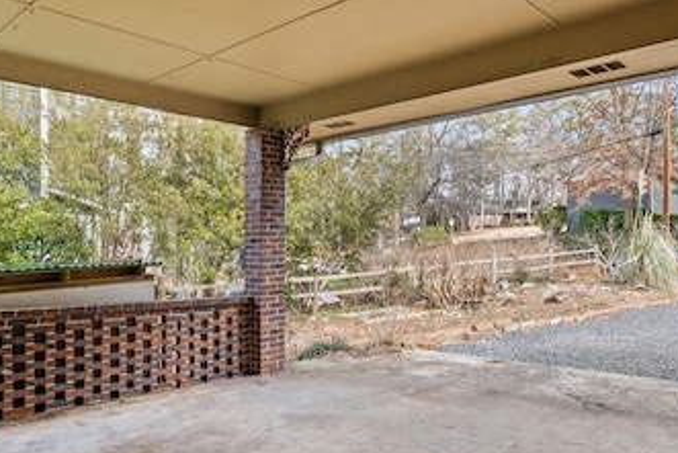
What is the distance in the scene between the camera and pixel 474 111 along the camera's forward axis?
190 inches

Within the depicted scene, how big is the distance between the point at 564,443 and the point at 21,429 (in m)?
3.82

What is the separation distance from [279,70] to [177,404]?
2862mm

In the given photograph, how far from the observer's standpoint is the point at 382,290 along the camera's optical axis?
31.0ft

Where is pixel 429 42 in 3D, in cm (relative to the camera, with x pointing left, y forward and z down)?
(-66, 371, -126)

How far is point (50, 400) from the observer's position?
4.53 m

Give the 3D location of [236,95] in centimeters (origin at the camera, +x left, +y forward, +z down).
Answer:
(89, 524, -120)

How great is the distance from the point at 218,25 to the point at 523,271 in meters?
9.44

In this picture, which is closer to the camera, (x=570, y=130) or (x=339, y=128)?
(x=339, y=128)

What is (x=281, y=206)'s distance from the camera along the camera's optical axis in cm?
579

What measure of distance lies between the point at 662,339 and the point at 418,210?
8.53 metres

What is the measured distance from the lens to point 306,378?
532 centimetres

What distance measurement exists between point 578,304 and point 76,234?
829 centimetres

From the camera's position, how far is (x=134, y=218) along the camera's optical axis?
8.24 meters

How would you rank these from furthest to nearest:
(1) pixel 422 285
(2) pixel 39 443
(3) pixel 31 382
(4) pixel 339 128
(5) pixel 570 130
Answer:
(5) pixel 570 130, (1) pixel 422 285, (4) pixel 339 128, (3) pixel 31 382, (2) pixel 39 443

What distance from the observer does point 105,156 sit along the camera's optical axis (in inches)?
320

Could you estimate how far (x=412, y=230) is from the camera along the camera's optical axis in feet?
45.9

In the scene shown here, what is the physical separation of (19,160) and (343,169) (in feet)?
17.2

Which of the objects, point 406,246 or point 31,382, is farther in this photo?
point 406,246

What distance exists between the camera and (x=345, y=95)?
4.81 metres

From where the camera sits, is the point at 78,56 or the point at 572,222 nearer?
the point at 78,56

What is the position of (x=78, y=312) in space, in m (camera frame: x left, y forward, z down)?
(2.09, 4.72, 0.73)

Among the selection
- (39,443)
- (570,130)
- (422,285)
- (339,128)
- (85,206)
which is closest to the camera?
(39,443)
